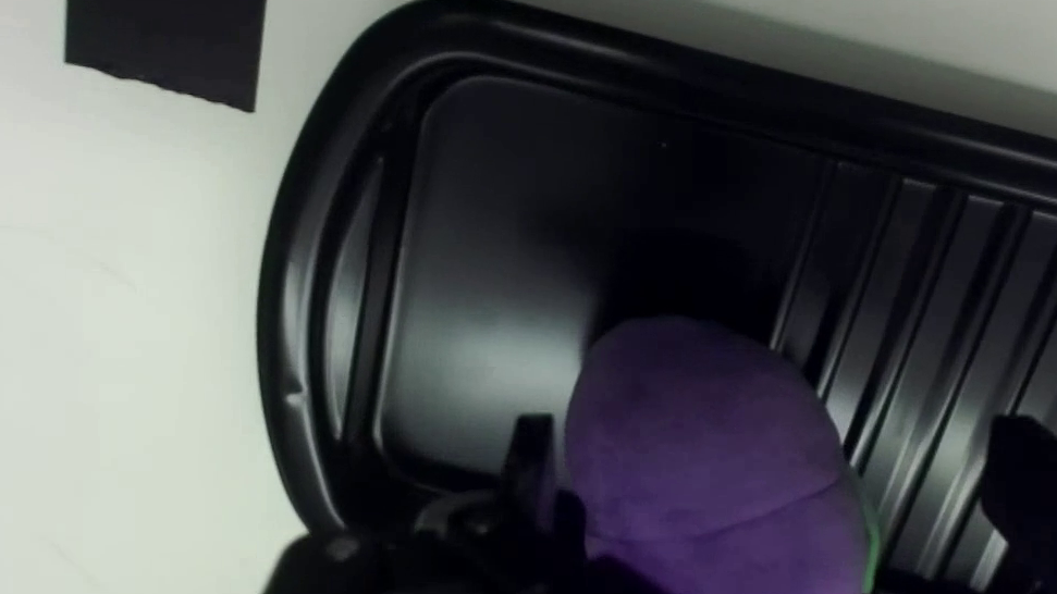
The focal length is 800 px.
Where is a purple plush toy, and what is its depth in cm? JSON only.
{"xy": [714, 483], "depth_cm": 17.6}
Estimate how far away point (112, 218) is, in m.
0.226
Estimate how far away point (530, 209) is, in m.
0.216
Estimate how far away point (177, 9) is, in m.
0.207
